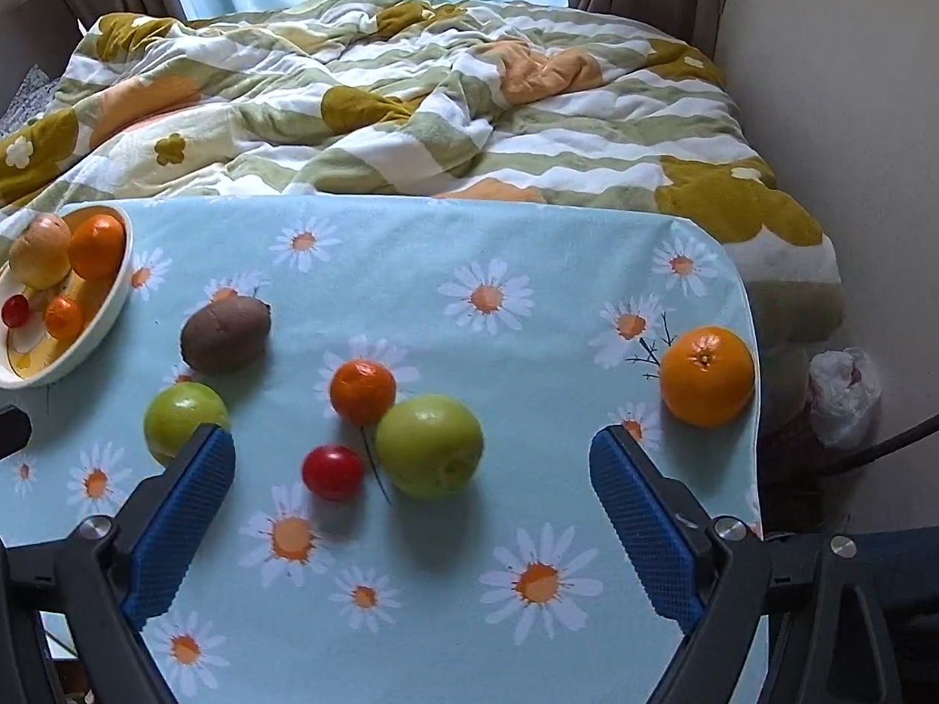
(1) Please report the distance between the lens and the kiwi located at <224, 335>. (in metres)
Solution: It's about 0.270 m away.
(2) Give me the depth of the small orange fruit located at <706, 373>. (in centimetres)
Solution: That's 20.7 cm.
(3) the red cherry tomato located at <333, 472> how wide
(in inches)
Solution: Maybe 1.3 in.
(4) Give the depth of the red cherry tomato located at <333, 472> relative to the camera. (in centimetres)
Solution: Somewhere near 22.5 cm.
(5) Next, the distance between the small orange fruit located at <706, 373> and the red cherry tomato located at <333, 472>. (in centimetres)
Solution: 20.4 cm
